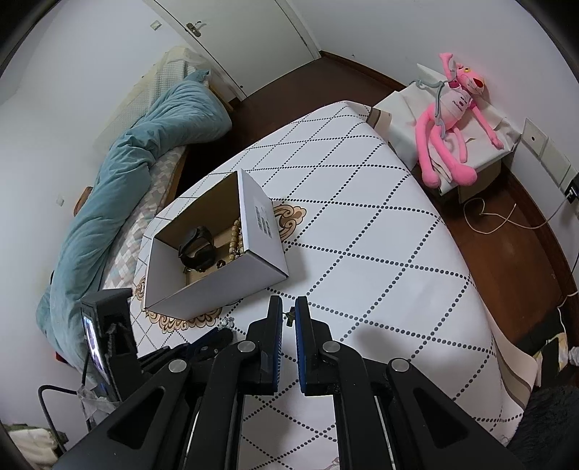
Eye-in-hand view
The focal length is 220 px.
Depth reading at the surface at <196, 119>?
About 0.887 m.

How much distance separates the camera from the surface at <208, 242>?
About 0.276 m.

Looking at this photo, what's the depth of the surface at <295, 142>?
About 0.339 m.

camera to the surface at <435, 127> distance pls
About 0.471 m.

